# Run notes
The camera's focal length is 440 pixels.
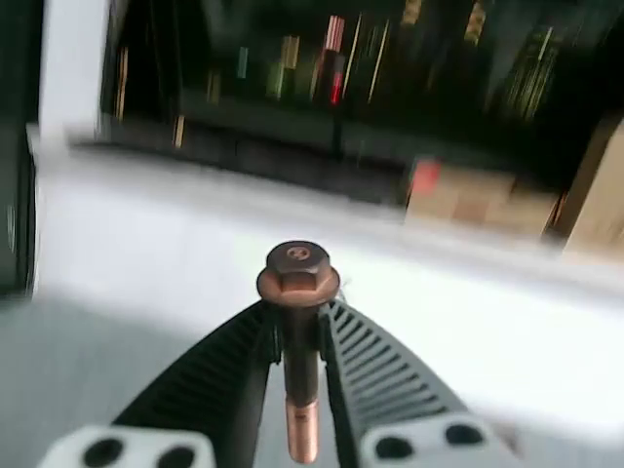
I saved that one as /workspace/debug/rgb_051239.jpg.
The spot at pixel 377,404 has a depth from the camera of 83 mm.
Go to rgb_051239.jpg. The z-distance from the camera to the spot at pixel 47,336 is 559 mm.
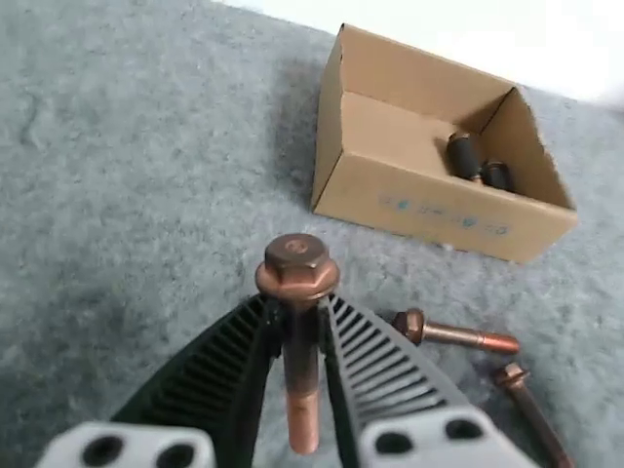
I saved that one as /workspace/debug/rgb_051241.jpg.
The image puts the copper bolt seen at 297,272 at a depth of 112 mm.
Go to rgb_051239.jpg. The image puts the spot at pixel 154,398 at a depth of 86 mm.
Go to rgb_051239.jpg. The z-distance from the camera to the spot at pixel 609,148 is 565 mm.
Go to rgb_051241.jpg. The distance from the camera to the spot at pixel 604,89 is 493 mm.
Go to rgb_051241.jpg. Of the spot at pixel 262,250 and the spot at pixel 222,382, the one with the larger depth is the spot at pixel 262,250.
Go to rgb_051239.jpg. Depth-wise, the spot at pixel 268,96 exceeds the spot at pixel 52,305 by 107 mm.
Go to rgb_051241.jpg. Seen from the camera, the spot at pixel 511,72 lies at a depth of 470 mm.
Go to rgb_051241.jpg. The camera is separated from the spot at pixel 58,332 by 180 mm.
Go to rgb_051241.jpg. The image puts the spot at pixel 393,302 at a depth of 240 mm.
